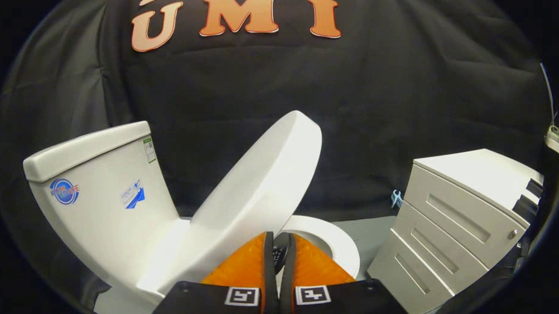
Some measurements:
<question>What depth does the camera see the point at (x=357, y=217) at, in millimetres? Use a full sentence.</question>
<answer>From the viewpoint of this photo, the point at (x=357, y=217) is 1231 millimetres away.</answer>
<question>Give the 3D distance separating the small light-blue clip @ (x=397, y=198) and the point at (x=282, y=54). Report lengths in millimetres. Use a full sentence.</question>
<answer>A string stretched from the small light-blue clip @ (x=397, y=198) to the point at (x=282, y=54) would measure 1285 millimetres.</answer>
<question>Of the small light-blue clip @ (x=397, y=198) and the point at (x=282, y=54), which has the smaller depth? Use a full sentence.</question>
<answer>Comparing the small light-blue clip @ (x=397, y=198) with the point at (x=282, y=54), the nearer to the camera is the point at (x=282, y=54).</answer>
<question>Let me know the depth of the point at (x=390, y=85). Report lengths in millimetres. Use a full sentence.</question>
<answer>Seen from the camera, the point at (x=390, y=85) lies at a depth of 935 millimetres.</answer>
<question>what's the real distance the point at (x=424, y=155) to the point at (x=357, y=217)
Report lengths in millimetres. Use a full sentence.</question>
<answer>Taking depth into account, the point at (x=424, y=155) and the point at (x=357, y=217) are 675 millimetres apart.</answer>
<question>So how far away from us is the point at (x=195, y=173) in this picture, in millimetres? Use a full sentence.</question>
<answer>The camera sees the point at (x=195, y=173) at a depth of 1007 millimetres.</answer>
<question>What's the z-distance of the point at (x=424, y=155) from the camera, in millimetres? Use a full sentence.</question>
<answer>In this image, the depth of the point at (x=424, y=155) is roughly 1056 millimetres.</answer>
<question>How far into the scene is the point at (x=168, y=133), counting from the camera, in millimetres? Use a full sentence.</question>
<answer>Looking through the camera, the point at (x=168, y=133) is about 917 millimetres away.</answer>
